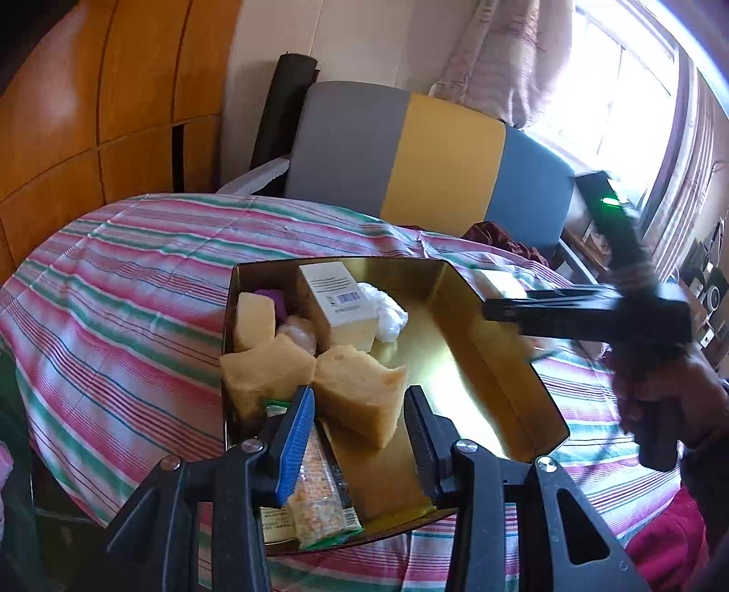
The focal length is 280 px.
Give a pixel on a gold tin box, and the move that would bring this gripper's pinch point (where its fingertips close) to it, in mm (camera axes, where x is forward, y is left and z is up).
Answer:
[497,360], offset (159, -159, -14)

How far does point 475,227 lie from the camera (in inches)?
28.66

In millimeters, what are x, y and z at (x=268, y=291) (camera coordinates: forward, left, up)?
(291, 97, 29)

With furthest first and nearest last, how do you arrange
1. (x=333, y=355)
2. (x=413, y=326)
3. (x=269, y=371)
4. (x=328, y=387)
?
(x=413, y=326) > (x=333, y=355) > (x=328, y=387) > (x=269, y=371)

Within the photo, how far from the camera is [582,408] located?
0.943 feet

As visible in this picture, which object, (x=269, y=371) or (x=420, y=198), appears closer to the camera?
(x=269, y=371)

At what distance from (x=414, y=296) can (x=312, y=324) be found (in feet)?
0.556

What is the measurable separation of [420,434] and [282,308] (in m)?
0.217

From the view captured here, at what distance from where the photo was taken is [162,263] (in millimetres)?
339

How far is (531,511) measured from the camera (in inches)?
2.03

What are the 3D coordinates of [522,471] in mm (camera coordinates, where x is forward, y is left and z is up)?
(66, -50, -47)

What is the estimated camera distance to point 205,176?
1.064 m

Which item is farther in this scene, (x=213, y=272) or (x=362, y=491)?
(x=213, y=272)

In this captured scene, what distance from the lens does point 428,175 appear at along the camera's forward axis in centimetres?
88.0

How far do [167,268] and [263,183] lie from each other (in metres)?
0.547

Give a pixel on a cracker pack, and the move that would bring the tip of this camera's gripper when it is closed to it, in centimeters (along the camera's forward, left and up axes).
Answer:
(319, 492), offset (1.3, 2.3, -7.0)

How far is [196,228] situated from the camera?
1.379 ft

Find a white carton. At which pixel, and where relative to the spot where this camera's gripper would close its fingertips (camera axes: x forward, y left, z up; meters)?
[340, 298], offset (0.135, 0.017, 0.053)

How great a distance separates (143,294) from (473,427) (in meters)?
0.423

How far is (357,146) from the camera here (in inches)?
33.94
